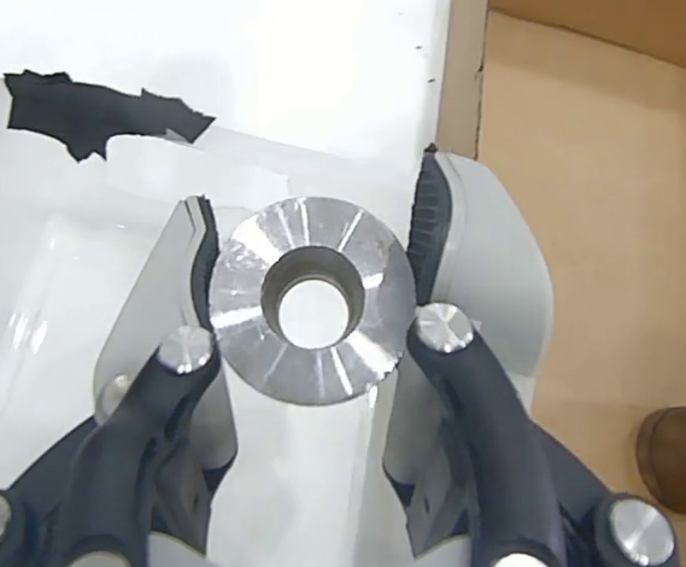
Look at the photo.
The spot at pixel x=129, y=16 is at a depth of 302 mm.
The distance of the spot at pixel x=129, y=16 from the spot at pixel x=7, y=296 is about 162 mm.
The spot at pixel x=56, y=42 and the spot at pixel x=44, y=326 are 150 mm apart.
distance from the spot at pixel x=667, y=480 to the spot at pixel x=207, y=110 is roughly 294 mm
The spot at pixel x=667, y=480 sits 284 mm from the camera.
